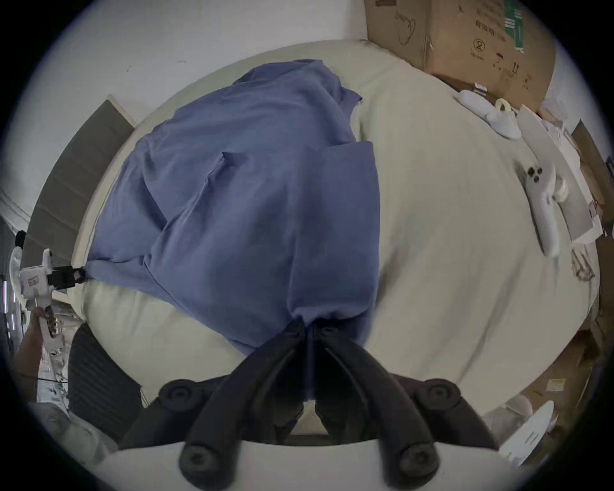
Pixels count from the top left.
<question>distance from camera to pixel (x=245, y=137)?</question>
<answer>0.171 m</answer>
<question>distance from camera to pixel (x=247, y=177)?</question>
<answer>0.152 m</answer>
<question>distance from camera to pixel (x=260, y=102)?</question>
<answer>0.183 m</answer>
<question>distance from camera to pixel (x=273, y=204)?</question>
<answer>0.137 m</answer>
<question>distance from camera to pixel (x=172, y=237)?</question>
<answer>0.148 m</answer>
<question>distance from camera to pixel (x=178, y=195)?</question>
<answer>0.170 m</answer>
